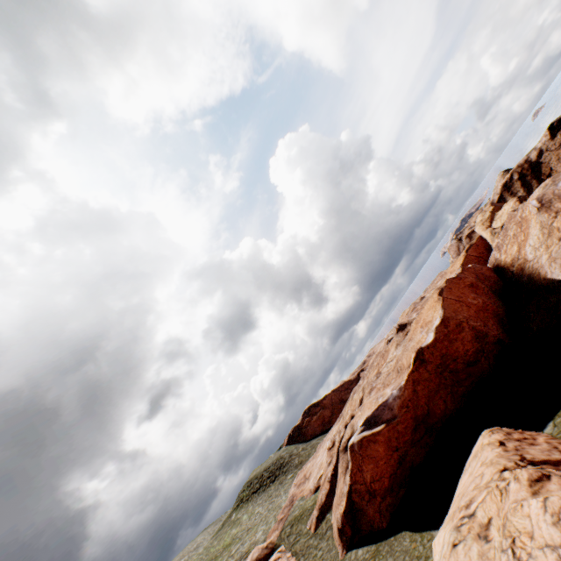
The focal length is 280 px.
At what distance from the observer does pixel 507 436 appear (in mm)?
17500

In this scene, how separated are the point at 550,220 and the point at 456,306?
15442mm

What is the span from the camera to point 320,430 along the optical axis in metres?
66.2

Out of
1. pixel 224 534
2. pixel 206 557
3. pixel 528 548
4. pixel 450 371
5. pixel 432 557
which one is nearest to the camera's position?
pixel 528 548

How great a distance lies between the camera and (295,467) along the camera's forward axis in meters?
53.5

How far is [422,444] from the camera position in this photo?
25594 mm

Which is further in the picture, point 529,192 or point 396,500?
point 529,192

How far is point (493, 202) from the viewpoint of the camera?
64.4 m

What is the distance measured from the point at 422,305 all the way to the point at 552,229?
35718 mm

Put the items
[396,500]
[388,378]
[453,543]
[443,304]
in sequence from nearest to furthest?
[453,543] < [396,500] < [443,304] < [388,378]

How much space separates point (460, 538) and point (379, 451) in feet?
38.7

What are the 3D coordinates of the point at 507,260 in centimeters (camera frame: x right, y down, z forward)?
(3355, -292, 4153)

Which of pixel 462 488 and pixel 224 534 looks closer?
pixel 462 488

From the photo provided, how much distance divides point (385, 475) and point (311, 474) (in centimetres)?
2287

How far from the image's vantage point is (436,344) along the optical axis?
2797 cm

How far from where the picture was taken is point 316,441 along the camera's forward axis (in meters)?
60.5

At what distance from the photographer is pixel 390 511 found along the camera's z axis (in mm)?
22250

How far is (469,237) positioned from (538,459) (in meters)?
68.5

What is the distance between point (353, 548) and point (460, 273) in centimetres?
3368

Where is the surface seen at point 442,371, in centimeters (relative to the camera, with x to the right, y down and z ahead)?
(1610, 903, 2792)

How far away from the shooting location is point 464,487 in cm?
1620

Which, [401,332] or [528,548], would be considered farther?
[401,332]

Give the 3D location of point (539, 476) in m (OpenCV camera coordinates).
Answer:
(10.71, 8.10, 11.60)
